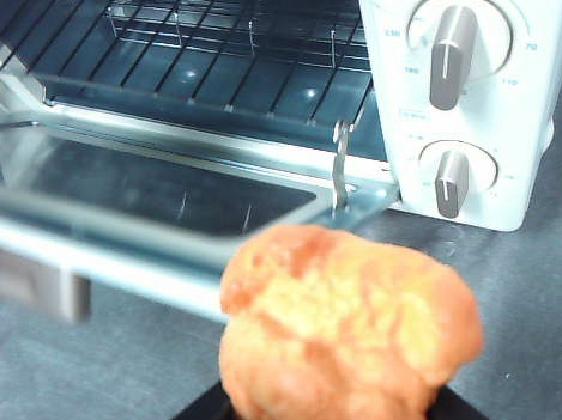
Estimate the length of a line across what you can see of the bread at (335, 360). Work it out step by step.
Physical size ≈ 3.7 cm
Edge pixels: (228, 325), (435, 393)
Size in the image = √((435 − 228)² + (393 − 325)²) = 218 px
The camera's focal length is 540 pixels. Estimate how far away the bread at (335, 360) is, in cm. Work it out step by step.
Depth = focal length × physical size ÷ size in the image = 540 × 3.7 ÷ 218 = 9.2 cm
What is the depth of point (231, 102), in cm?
39.7
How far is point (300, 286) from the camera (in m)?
0.092
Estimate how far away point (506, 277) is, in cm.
30.6
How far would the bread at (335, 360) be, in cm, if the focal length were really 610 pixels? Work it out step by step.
Depth = focal length × physical size ÷ size in the image = 610 × 3.7 ÷ 218 = 10.4 cm
